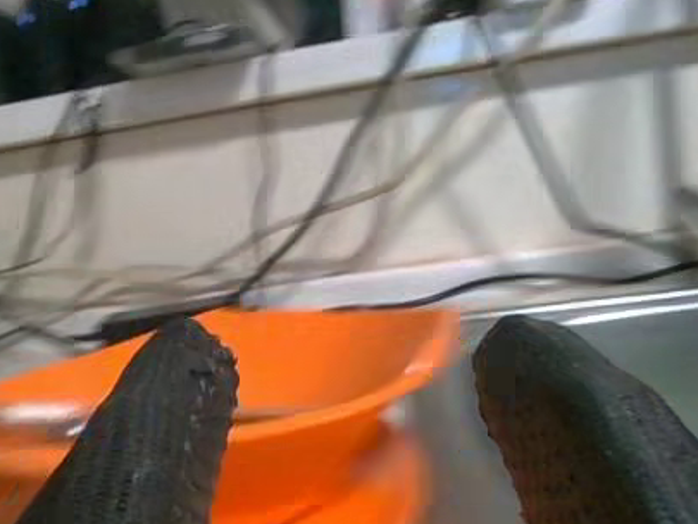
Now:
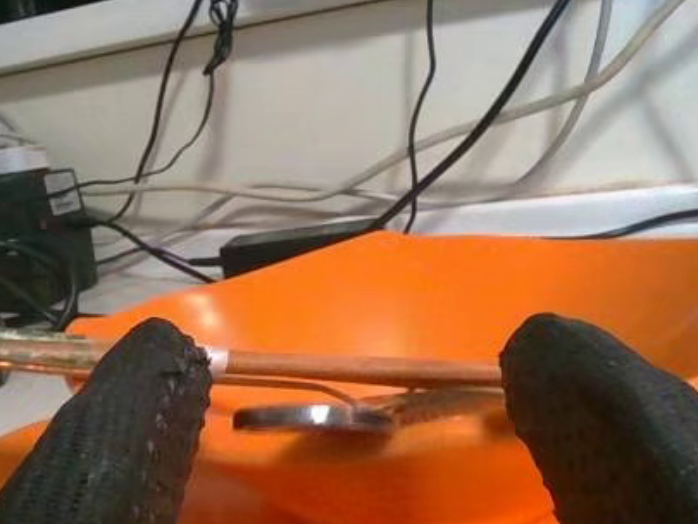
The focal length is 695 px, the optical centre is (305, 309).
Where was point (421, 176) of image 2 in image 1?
[264, 258]
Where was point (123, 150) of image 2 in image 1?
[3, 240]
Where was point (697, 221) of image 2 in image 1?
[492, 287]
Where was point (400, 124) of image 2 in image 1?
[247, 214]
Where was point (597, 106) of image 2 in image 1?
[407, 196]
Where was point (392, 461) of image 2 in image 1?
hidden
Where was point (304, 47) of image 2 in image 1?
[163, 149]
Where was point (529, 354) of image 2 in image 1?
on the gripper
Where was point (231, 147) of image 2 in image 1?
[103, 235]
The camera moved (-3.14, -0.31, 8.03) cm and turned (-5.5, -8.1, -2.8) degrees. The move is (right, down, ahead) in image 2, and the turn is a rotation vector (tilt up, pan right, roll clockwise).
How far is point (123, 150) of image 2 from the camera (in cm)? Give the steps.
Same point in image 1: (3, 240)
Lens distortion: small
With the camera's turn undone = (3, 240) rotated by (5.5, 8.1, 2.8) degrees = (115, 165)
Shift in y = 165 − 150 = 15 px
Pixels from centre = 165 − 309 = -144 px
Depth = (focal length × move down − pixels from centre × move ahead) / shift = (695 × (-0.31) − (-144) × 8.03) / 15 = (-215.45 − (-1156.32)) / 15 = 940.87 / 15 = 62.7 cm
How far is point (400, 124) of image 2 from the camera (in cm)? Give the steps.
Same point in image 1: (247, 214)
Lens distortion: small
With the camera's turn undone = (247, 214) rotated by (5.5, 8.1, 2.8) degrees = (352, 145)
Shift in x = 352 − 400 = -48 px
Pixels from centre = 352 − 305 = 47 px
Depth = (focal length × move right − pixels from centre × move ahead) / shift = (695 × (-3.14) − 47 × 8.03) / (-48) = (-2182.3 − 377.41) / (-48) = -2559.71 / (-48) = 53.3 cm
